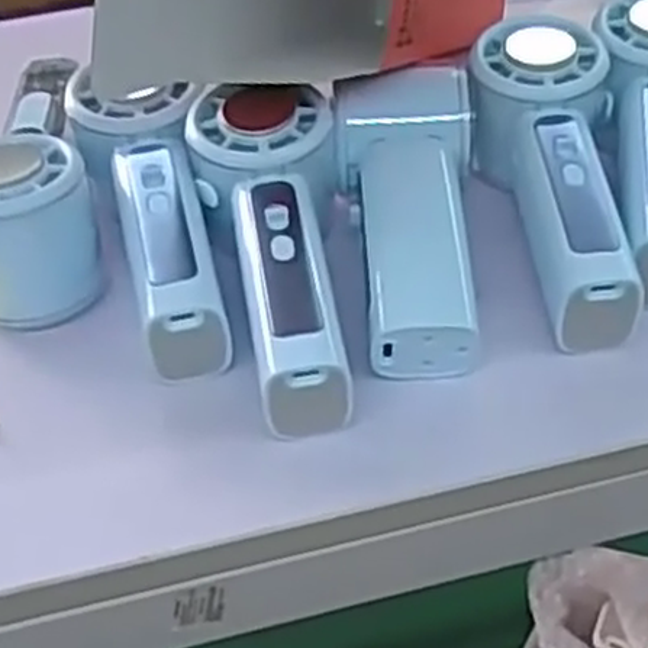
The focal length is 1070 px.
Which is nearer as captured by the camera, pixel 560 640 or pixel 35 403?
pixel 35 403

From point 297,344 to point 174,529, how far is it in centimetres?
7.4

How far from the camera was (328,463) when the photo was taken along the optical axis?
1.243ft

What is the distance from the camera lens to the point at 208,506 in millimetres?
367

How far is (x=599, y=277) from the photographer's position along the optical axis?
1.243ft

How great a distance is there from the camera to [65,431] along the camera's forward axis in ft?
1.304

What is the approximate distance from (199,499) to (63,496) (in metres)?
0.047

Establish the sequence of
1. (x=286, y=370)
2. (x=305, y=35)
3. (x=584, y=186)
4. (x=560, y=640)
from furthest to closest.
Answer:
1. (x=560, y=640)
2. (x=305, y=35)
3. (x=584, y=186)
4. (x=286, y=370)

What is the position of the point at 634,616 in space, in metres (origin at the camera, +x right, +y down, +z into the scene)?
(0.186, 0.176, 0.636)

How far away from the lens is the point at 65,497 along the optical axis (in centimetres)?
37.2

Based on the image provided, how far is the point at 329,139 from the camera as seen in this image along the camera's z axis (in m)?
0.437

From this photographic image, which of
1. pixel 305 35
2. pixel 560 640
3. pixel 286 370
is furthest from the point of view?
pixel 560 640

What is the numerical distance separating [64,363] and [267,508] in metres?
0.113

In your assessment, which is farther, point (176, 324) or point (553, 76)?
point (553, 76)

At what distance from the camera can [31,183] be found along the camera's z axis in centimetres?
40.4

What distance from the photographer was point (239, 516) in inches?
14.23

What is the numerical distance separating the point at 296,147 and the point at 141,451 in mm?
132

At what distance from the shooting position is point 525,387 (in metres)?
0.405

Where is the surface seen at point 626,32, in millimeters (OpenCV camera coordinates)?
(131, -126, 458)

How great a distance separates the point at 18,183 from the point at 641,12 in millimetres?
272

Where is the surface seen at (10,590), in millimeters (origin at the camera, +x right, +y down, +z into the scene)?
(-100, 85, 347)

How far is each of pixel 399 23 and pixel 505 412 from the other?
0.516ft

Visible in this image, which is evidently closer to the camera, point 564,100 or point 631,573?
point 564,100
